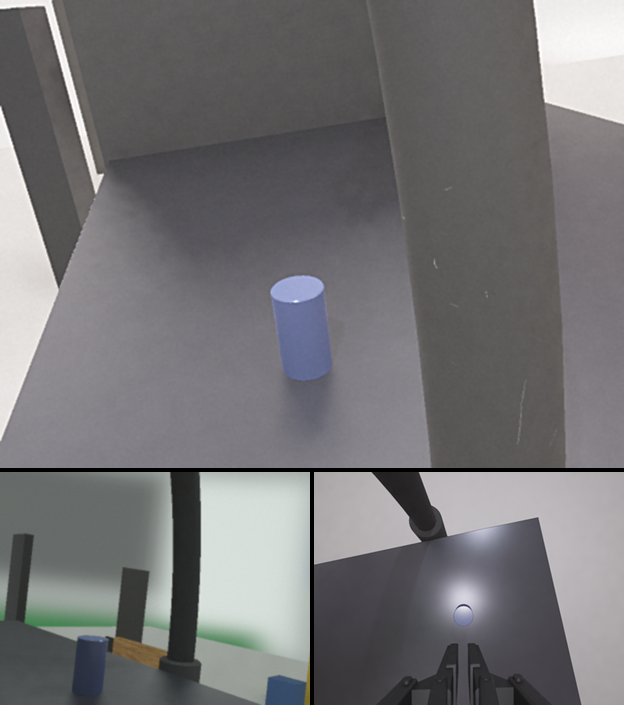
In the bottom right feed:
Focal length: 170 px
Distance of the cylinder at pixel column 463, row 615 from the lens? 39.5 cm
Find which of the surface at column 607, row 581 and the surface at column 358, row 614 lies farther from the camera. the surface at column 607, row 581
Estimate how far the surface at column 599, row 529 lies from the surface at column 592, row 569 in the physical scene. 27.0 cm
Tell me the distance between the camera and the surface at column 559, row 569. 111.2 cm
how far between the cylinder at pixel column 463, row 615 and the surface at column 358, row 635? 30.4 cm
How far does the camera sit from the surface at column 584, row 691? 110.0 cm
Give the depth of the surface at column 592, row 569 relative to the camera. 111.8 cm
